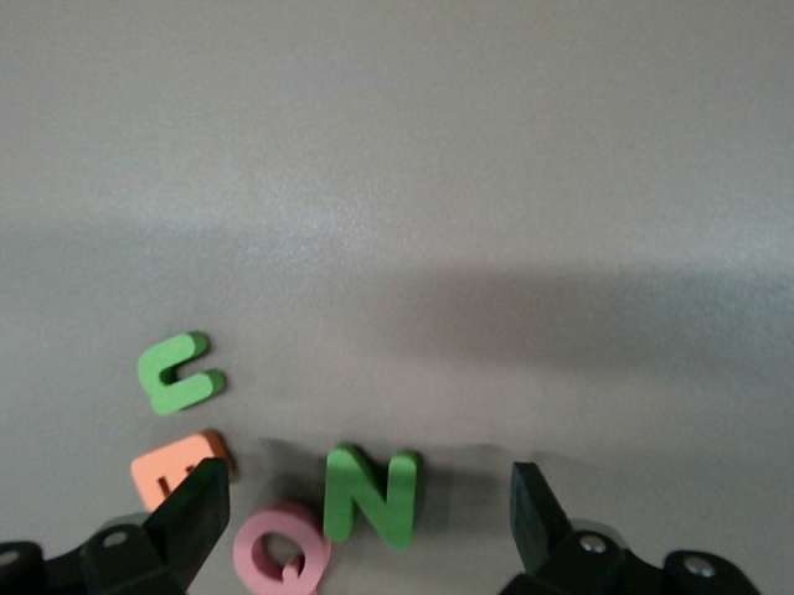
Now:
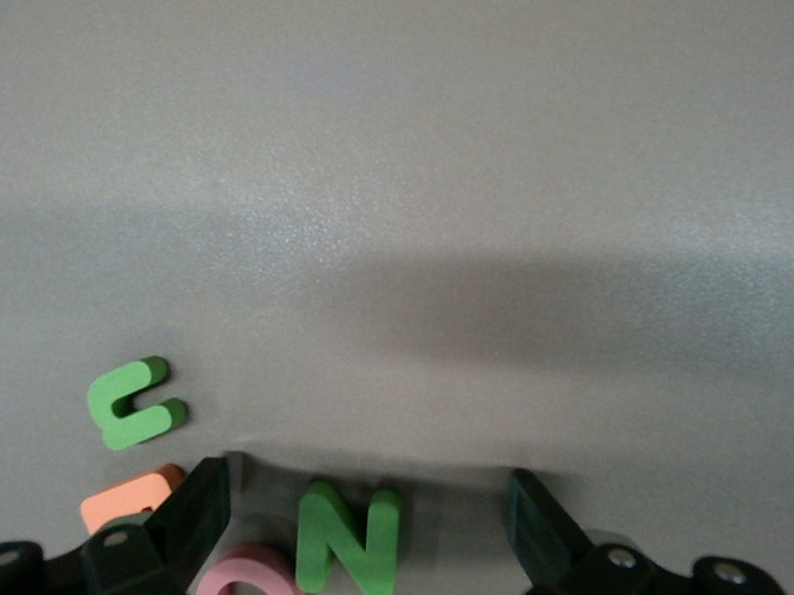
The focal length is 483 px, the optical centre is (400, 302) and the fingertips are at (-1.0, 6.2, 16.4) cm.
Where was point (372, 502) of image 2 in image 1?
[392, 461]
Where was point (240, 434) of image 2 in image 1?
[271, 404]
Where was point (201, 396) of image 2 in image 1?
[238, 367]
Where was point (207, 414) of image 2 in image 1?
[243, 384]
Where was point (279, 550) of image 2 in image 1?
[308, 505]
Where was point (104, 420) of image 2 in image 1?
[152, 388]
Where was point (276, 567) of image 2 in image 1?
[305, 519]
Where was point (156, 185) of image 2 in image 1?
[199, 178]
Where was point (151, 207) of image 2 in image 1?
[193, 199]
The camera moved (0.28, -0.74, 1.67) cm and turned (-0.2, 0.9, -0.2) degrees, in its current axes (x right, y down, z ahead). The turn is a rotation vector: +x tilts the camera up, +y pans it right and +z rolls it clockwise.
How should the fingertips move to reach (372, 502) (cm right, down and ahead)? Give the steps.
Match in image 1: (392, 461)
Lens distortion: small
Corrected for the turn = (392, 461) rotated by (0.2, -0.9, 0.2) degrees = (384, 459)
Disparity in y = 459 - 502 = -43 px
Pixels from centre = 459 - 302 = 157 px
Depth = (focal length * move down - pixels from centre * move ahead) / disparity = (483 * (-0.74) - 157 * 1.67) / (-43) = (-357.42 - 262.19) / (-43) = -619.61 / (-43) = 14.4 cm
Right of the camera = (x - centre x) * depth / focal length = (372 - 400) * 14.4 / 483 = -0.8 cm
Down from the camera = (y - centre y) * depth / focal length = (502 - 302) * 14.4 / 483 = 6.0 cm
Offset = (right, down, depth) - fingertips = (-0.8, 6.0, 14.4) - (-1.0, 6.2, 16.4) = (0.2, -0.2, -2.0) cm
Is that point where the fingertips would close? yes
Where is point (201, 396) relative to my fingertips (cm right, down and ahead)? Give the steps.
Match in image 1: (238, 367)
Lens distortion: small
Corrected for the turn = (238, 367) rotated by (0.2, -0.9, 0.2) degrees = (229, 365)
Disparity in y = 365 - 396 = -31 px
Pixels from centre = 365 - 302 = 63 px
Depth = (focal length * move down - pixels from centre * move ahead) / disparity = (483 * (-0.74) - 63 * 1.67) / (-31) = (-357.42 - 105.21) / (-31) = -462.63 / (-31) = 14.9 cm
Right of the camera = (x - centre x) * depth / focal length = (201 - 400) * 14.9 / 483 = -6.1 cm
Down from the camera = (y - centre y) * depth / focal length = (396 - 302) * 14.9 / 483 = 2.9 cm
Offset = (right, down, depth) - fingertips = (-6.1, 2.9, 14.9) - (-1.0, 6.2, 16.4) = (-5.1, -3.3, -1.5) cm
Is that point where the fingertips would close? no
